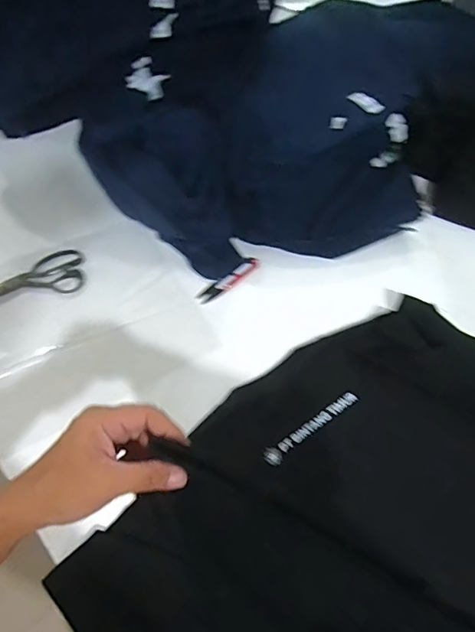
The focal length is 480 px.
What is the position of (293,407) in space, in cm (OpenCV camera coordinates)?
(7.9, 12.9, 67.0)

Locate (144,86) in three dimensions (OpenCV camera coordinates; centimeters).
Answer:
(-18.2, -44.9, 93.2)

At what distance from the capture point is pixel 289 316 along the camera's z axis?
0.745 m

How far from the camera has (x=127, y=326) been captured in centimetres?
73.2

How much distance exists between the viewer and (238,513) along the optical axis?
0.604 metres

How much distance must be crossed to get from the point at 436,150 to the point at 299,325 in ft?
1.479

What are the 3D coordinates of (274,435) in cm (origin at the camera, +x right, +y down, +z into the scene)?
(5.1, 16.4, 65.4)

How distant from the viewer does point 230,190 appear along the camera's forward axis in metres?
0.752

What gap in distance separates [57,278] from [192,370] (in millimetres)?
269

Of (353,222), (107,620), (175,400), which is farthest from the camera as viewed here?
(353,222)

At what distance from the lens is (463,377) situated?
2.296ft

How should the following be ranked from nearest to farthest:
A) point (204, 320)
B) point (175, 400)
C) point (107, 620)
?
point (107, 620)
point (175, 400)
point (204, 320)

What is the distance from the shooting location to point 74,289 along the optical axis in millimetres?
756

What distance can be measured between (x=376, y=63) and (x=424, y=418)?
2.143 feet

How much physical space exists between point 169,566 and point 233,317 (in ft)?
1.160

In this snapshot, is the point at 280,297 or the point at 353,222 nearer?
the point at 280,297

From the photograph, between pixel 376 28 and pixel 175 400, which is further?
pixel 376 28

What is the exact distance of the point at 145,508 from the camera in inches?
23.50

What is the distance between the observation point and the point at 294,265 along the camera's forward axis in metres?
0.799

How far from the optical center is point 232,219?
768 mm

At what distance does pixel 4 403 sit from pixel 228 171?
0.479 m

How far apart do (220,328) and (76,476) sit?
0.409m

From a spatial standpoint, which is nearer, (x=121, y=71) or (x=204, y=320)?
(x=204, y=320)
